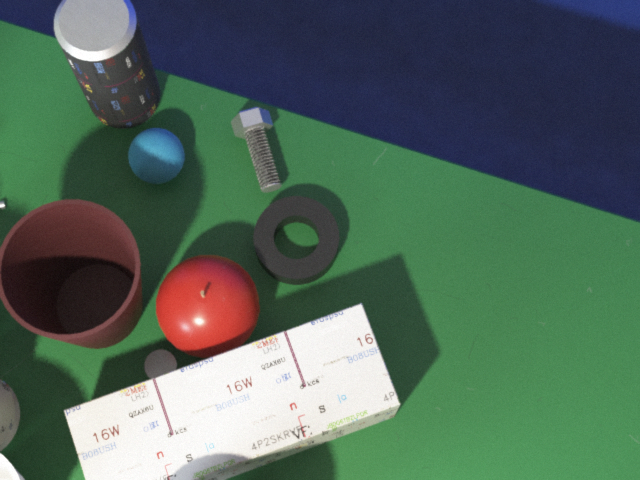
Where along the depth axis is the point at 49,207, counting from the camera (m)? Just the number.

0.789

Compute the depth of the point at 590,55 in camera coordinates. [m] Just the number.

1.397

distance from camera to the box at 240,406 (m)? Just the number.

0.796

